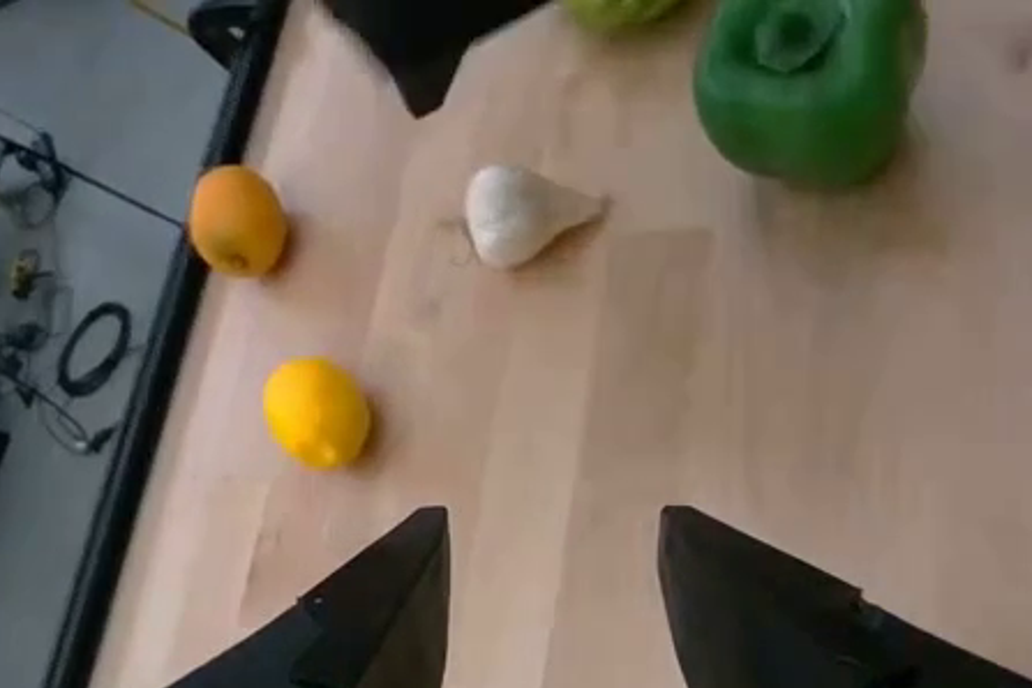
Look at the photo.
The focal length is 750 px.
The matt yellow lemon @ 319,416 is the goal: which vertical direction on screen gets the green pepper @ 806,61 there? down
Keeping the green pepper @ 806,61 where it is, which way must the matt yellow lemon @ 319,416 be moved to reach it, right or left? right
Is the matt yellow lemon @ 319,416 more than 30 mm wide? yes
